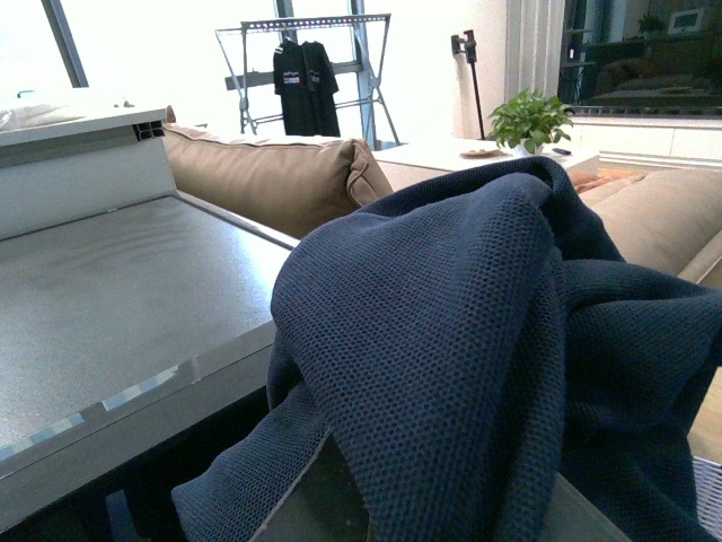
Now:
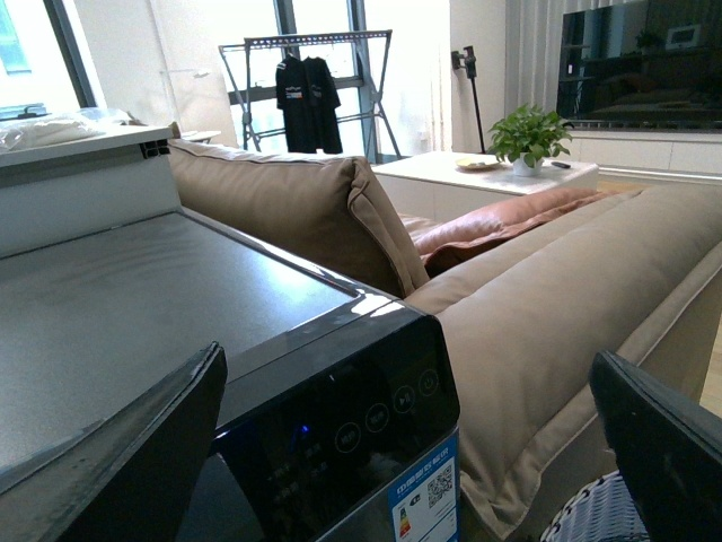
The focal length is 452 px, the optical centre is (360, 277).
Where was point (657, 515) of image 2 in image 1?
on the gripper
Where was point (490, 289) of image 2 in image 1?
hidden
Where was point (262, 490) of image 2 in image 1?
hidden
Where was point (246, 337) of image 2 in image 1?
[242, 320]
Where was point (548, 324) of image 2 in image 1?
hidden
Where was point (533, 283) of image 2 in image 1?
hidden
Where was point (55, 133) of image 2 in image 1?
[46, 114]
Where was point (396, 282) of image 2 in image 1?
hidden
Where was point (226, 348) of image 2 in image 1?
[221, 332]
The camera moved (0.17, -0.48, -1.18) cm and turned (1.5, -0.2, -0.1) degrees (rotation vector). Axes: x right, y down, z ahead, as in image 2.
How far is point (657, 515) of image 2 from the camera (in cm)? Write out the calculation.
In image 1: it moves with the camera, so can't triangulate
Estimated depth ≈ 8.0 cm
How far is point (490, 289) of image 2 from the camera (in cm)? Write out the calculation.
In image 1: hidden, so can't triangulate
Estimated depth ≈ 59.3 cm
